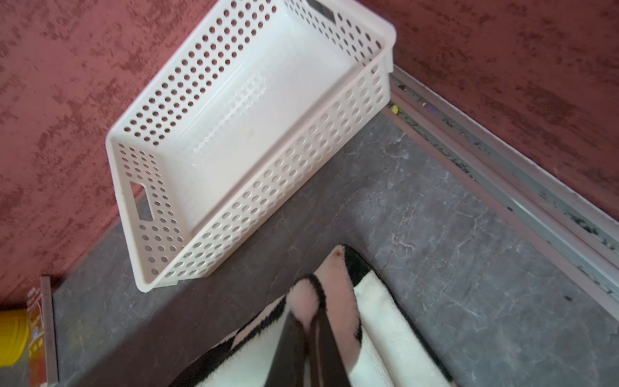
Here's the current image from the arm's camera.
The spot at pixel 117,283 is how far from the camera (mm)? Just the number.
393
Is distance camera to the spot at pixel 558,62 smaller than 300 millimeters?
yep
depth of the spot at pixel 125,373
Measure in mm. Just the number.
341
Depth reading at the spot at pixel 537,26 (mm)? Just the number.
152
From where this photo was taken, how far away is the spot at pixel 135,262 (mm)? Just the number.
256
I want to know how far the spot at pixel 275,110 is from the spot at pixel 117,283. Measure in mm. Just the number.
366
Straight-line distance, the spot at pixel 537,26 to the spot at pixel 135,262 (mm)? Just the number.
383
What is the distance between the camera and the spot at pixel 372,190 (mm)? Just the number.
261
